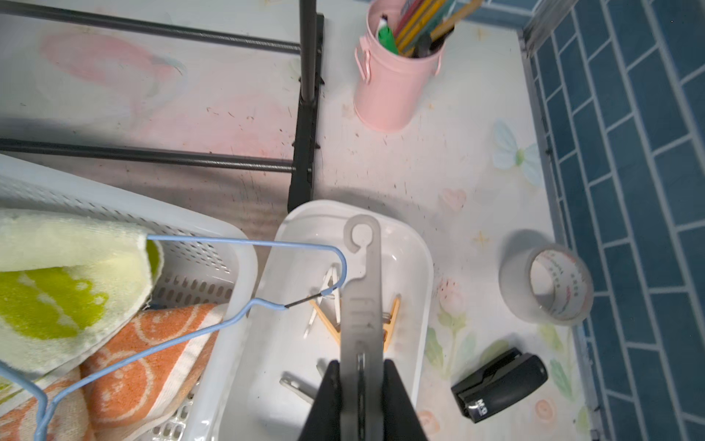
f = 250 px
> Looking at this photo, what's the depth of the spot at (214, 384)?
17.1 centimetres.
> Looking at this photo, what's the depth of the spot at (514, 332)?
32.1 centimetres.
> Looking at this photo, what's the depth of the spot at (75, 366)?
18.8 centimetres.
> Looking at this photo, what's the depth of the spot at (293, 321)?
28.0 centimetres.
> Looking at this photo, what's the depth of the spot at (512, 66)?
45.7 centimetres.
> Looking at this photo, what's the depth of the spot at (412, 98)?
31.6 centimetres.
